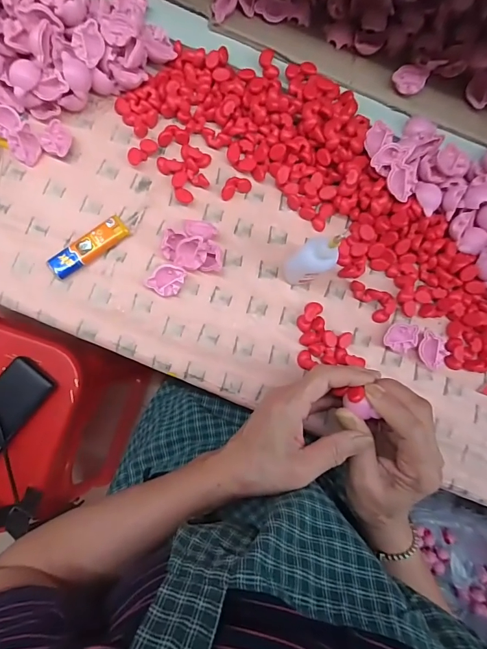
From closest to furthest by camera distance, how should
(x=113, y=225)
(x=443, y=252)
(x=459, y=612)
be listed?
1. (x=113, y=225)
2. (x=443, y=252)
3. (x=459, y=612)

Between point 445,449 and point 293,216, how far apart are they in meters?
0.276

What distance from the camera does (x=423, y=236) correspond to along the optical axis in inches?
15.29

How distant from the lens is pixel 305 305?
384mm

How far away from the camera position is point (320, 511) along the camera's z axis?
0.961 ft

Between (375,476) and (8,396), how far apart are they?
505mm

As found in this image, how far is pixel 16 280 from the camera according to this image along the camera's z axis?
35.2cm

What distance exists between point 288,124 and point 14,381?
0.507 metres

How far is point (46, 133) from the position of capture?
35.7cm

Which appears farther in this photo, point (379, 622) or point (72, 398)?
point (72, 398)

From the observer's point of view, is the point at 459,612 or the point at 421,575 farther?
the point at 459,612

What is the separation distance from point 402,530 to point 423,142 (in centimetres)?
36.4

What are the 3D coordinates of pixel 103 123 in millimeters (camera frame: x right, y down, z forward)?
(-143, -204, 379)

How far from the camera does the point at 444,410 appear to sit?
392mm

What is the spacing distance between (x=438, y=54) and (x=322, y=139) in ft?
0.532

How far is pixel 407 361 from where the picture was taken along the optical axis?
0.391m

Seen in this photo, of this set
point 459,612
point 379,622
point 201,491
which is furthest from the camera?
point 459,612

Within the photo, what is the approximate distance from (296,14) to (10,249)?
0.375 meters

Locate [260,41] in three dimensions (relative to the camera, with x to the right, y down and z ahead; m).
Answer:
(0.017, -0.298, 0.402)

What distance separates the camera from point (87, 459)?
2.891ft

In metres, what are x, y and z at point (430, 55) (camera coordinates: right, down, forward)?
(0.195, -0.282, 0.409)

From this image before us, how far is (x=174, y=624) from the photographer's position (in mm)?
193
